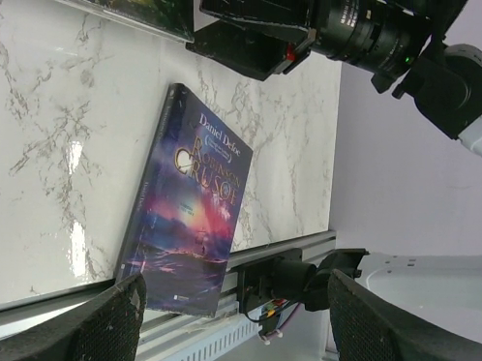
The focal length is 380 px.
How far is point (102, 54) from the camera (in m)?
0.306
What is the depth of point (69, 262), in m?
0.304
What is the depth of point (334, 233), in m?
0.844
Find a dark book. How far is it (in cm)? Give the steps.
Position in the image: (178, 239)
Edge pixels: (161, 310), (210, 110)
Apparent size = √((210 - 161)² + (310 - 110)²) = 206 px
True size ≈ 21.2 cm
Depth = focal length · true size / apparent size = 380 · 21.2 / 206 = 39.1 cm
